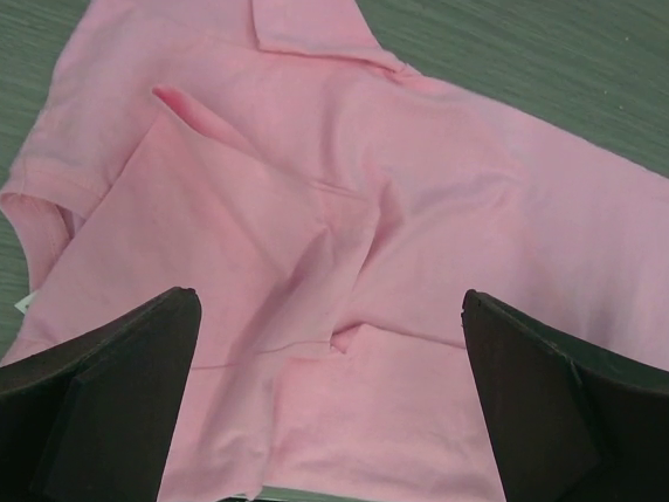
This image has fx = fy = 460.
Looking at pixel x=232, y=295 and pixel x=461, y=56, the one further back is pixel x=461, y=56.
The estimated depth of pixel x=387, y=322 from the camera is 0.34 m.
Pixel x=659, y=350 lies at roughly 0.42 m from the camera.
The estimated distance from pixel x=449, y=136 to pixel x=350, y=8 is 0.12 m.
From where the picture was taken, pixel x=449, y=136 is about 0.35 m away.
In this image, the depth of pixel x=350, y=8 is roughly 0.33 m.
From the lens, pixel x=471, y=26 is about 0.36 m away.
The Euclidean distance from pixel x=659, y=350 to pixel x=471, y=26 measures 0.34 m.
